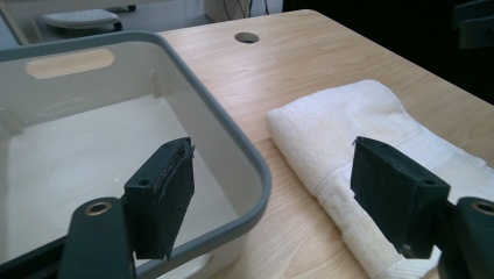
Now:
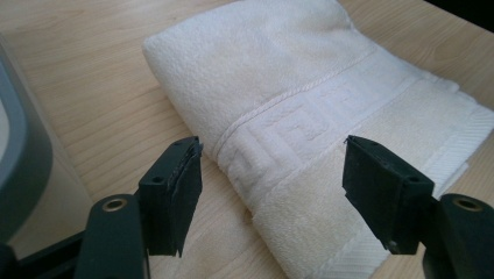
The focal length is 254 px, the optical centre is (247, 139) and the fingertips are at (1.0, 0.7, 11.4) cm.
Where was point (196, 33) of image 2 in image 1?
[305, 112]
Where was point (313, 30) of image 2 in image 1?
[378, 114]
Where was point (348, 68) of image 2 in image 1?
[403, 142]
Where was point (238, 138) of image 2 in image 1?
[336, 182]
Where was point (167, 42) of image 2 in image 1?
[286, 115]
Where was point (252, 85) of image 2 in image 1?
[344, 149]
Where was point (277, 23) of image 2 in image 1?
[355, 108]
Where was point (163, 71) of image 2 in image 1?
[282, 133]
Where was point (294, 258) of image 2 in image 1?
[374, 258]
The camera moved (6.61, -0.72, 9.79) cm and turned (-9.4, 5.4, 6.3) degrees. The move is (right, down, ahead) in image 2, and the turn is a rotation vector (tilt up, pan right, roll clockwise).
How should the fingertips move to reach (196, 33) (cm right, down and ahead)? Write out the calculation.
Match in image 1: (305, 112)
Lens distortion: small
Corrected for the turn = (305, 112) rotated by (9.4, -5.4, -6.3) degrees = (276, 65)
Parallax in x = 276 - 196 = 80 px
Pixels from centre = 276 - 247 = 29 px
Depth = (focal length * move right - pixels from centre * move ahead) / parallax = (254 * 6.61 - 29 * 9.79) / 80 = (1678.94 - 283.91) / 80 = 1395.03 / 80 = 17.4 cm
Right of the camera = (x - centre x) * depth / focal length = (196 - 247) * 17.4 / 254 = -3.5 cm
Down from the camera = (y - centre y) * depth / focal length = (33 - 139) * 17.4 / 254 = -7.3 cm
From the fingertips = (right, down, depth) - fingertips = (-3.5, -7.3, 17.4) - (1.0, 0.7, 11.4) = (-4.5, -8.0, 6.0) cm
Between the fingers? no
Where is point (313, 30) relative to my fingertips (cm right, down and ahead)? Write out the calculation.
Match in image 1: (378, 114)
Lens distortion: small
Corrected for the turn = (378, 114) rotated by (9.4, -5.4, -6.3) degrees = (347, 60)
Parallax in x = 347 - 313 = 34 px
Pixels from centre = 347 - 247 = 100 px
Depth = (focal length * move right - pixels from centre * move ahead) / parallax = (254 * 6.61 - 100 * 9.79) / 34 = (1678.94 - 979) / 34 = 699.94 / 34 = 20.6 cm
Right of the camera ≈ 5.5 cm
Down from the camera ≈ -8.9 cm
From the fingertips = (right, down, depth) - fingertips = (5.5, -8.9, 20.6) - (1.0, 0.7, 11.4) = (4.5, -9.6, 9.2) cm
Between the fingers? no
